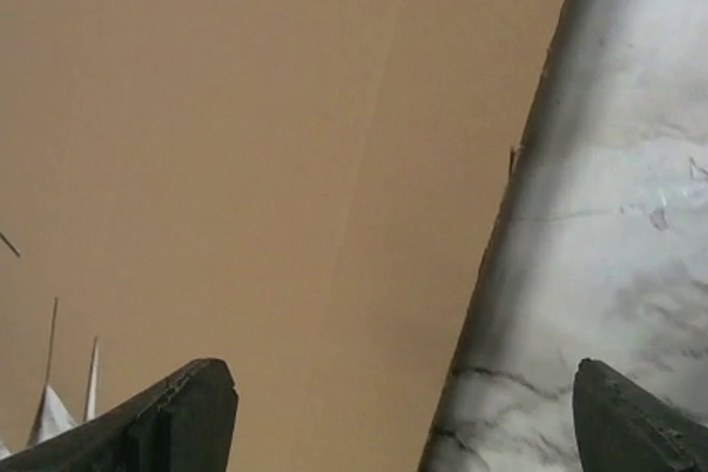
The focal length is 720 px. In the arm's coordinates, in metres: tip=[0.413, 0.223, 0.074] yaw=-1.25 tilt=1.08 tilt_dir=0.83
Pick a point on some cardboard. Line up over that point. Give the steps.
Cardboard: pixel (243, 52)
Where the gripper would land: (552, 353)
Gap right in the image ≈ -0.135 m
Gap up in the image ≈ 0.109 m
Image right, in the arm's axes = (cos(yaw), sin(yaw)) = (cos(-1.25), sin(-1.25)) = (0.315, -0.949)
Image up, in the arm's axes = (-sin(yaw), cos(yaw)) = (0.949, 0.315)
Move = gap right * image right + gap up * image up = -0.135 * (0.315, -0.949) + 0.109 * (0.949, 0.315) = (0.061, 0.162) m
Target = tip + move = (0.413, 0.223) + (0.061, 0.162) = (0.474, 0.385) m
Length of the move = sqrt(0.061^2 + 0.162^2) = 0.173 m
Already lined up (within 0.02 m)? 0.173 >= 0.02, so no
